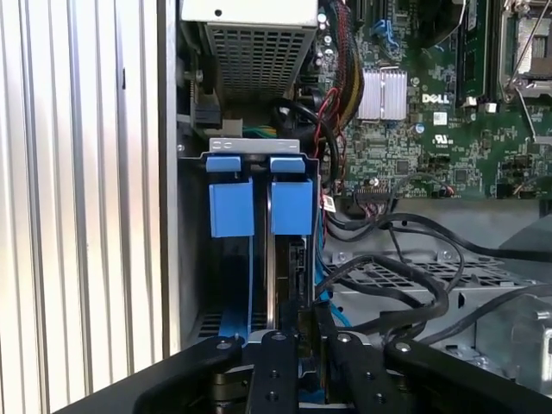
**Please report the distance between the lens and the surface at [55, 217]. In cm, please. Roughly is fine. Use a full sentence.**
The surface at [55, 217] has a depth from the camera of 30cm.

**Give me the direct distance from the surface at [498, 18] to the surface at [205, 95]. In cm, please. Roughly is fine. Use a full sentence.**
A straight line from the surface at [498, 18] to the surface at [205, 95] would be 29cm long.

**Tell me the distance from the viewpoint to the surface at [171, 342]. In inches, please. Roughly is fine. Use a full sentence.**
The range from the camera to the surface at [171, 342] is 6in.

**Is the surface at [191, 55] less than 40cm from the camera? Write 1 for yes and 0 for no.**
1

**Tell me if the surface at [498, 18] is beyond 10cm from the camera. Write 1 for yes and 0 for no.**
1

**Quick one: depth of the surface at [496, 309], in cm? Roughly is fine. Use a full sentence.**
The camera is separated from the surface at [496, 309] by 23cm.

